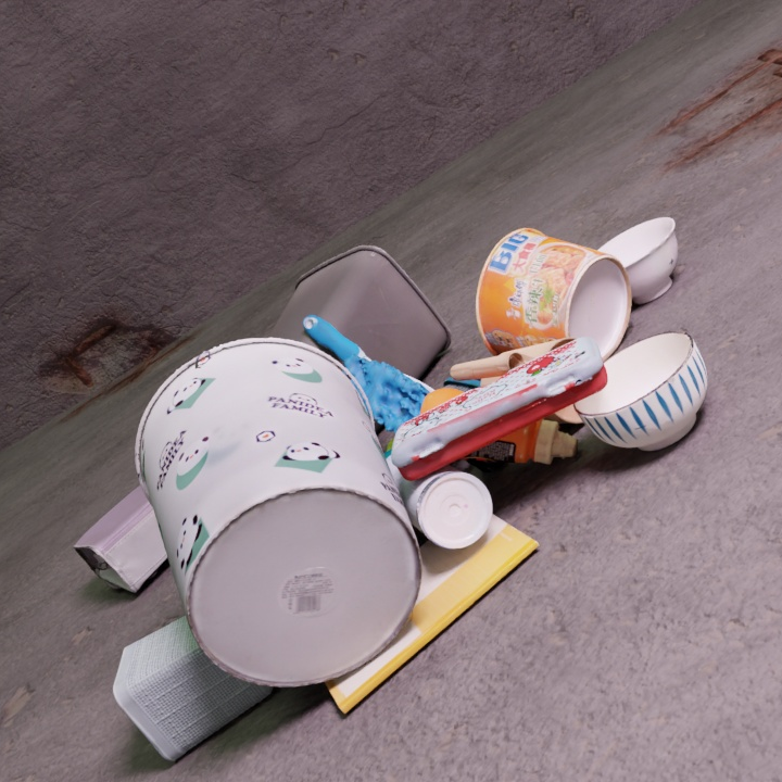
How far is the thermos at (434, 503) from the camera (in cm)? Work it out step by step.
Edges: (390, 456), (484, 535)
Actual size across the line of sight ~ 11.7 cm
Apparent size = sqrt((484 - 390)**2 + (535 - 456)**2) = 123 px
Focal length ~ 1000 px
Distance = focal length * actual size / apparent size = 1000 * 11.7 / 123 = 95.1 cm
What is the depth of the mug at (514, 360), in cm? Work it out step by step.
Edges: (449, 369), (580, 423)
Actual size across the line of sight ~ 14.1 cm
Apparent size = sqrt((580 - 449)**2 + (423 - 369)**2) = 142 px
Distance = focal length * actual size / apparent size = 1000 * 14.1 / 142 = 99.3 cm
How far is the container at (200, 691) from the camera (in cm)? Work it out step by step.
Edges: (164, 759), (269, 687)
Actual size across the line of sight ~ 11.4 cm
Apparent size = sqrt((269 - 164)**2 + (759 - 687)**2) = 127 px
Distance = focal length * actual size / apparent size = 1000 * 11.4 / 127 = 89.8 cm
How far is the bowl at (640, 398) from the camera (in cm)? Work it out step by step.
Edges: (574, 404), (703, 404)
Actual size across the line of sight ~ 11.1 cm
Apparent size = 703 - 574 = 129 px
Distance = focal length * actual size / apparent size = 1000 * 11.1 / 129 = 86.0 cm
